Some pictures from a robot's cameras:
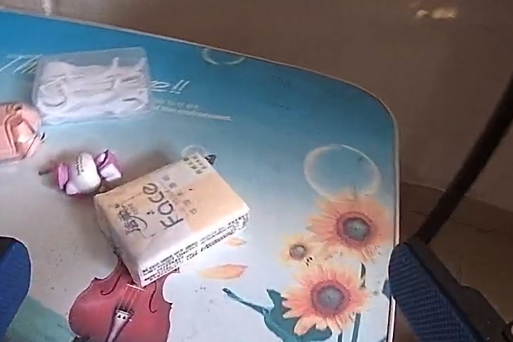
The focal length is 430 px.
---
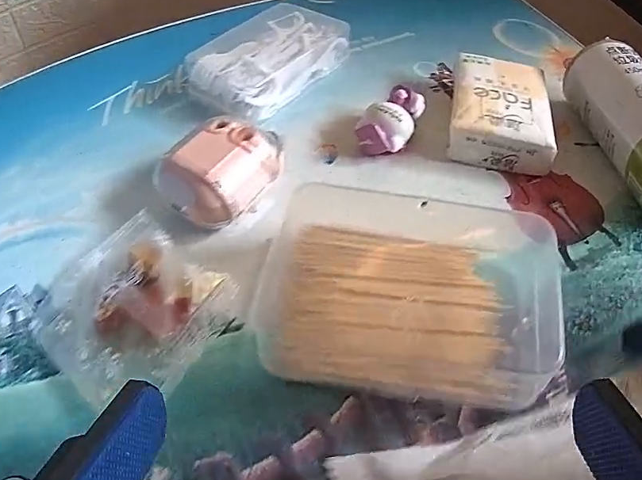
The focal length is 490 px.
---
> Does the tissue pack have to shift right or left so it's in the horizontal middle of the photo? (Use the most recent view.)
Left.
